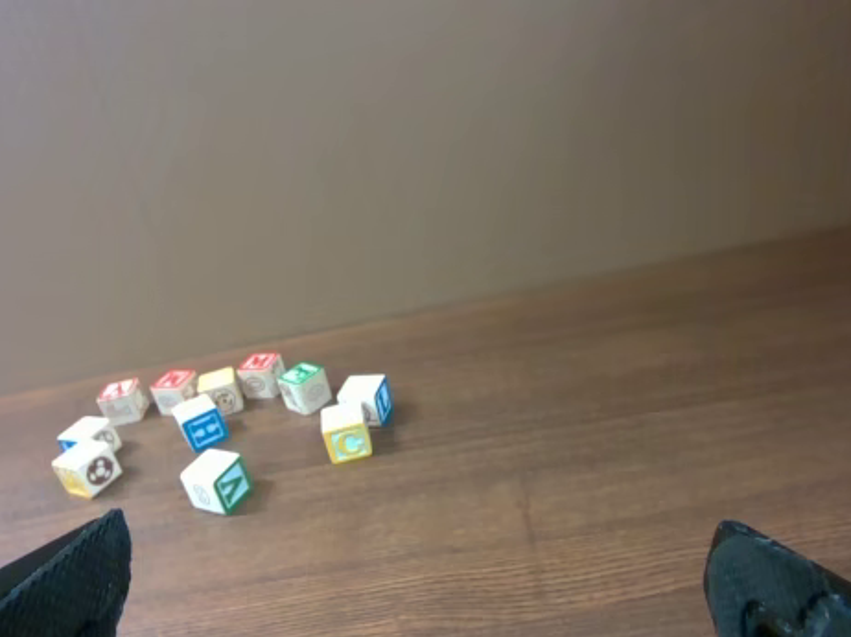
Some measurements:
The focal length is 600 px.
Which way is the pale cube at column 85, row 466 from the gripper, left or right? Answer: left
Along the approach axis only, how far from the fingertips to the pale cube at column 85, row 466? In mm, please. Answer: 283
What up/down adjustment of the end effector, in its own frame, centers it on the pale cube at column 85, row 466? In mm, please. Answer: down 203
